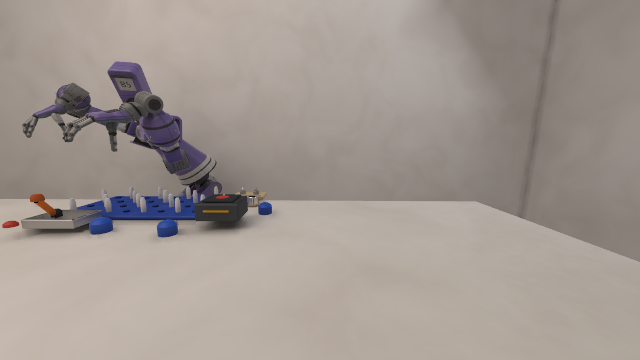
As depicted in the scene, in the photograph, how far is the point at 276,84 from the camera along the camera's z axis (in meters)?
1.801

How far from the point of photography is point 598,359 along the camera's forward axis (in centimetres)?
30.3

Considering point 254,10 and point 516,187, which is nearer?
point 254,10

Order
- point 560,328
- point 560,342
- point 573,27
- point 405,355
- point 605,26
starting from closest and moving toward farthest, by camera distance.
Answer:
1. point 405,355
2. point 560,342
3. point 560,328
4. point 605,26
5. point 573,27

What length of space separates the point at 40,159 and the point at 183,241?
2.187 m

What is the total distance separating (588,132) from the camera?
61.48 inches

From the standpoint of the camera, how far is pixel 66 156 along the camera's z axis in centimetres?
182.9

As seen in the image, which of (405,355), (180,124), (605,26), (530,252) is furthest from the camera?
(605,26)

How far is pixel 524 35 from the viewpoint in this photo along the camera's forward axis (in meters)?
1.812

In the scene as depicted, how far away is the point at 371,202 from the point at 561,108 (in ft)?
5.893

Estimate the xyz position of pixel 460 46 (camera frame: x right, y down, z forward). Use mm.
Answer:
(1079, -1026, 1808)

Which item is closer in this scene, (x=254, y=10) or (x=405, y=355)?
(x=405, y=355)

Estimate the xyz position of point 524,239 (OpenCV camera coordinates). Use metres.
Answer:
(0.590, 0.172, 0.679)

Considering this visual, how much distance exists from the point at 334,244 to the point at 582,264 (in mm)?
574

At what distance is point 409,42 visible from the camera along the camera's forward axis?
1788 mm

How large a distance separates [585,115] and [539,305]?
6.382ft

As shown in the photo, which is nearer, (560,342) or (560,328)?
(560,342)

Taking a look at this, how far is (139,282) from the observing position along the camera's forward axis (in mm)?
449

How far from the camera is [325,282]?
18.04 inches

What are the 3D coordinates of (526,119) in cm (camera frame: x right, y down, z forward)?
(168.6, -49.4, 192.1)

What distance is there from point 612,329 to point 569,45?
2.231m

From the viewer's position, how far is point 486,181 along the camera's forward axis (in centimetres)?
199.6

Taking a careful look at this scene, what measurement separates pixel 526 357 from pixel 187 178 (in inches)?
63.52
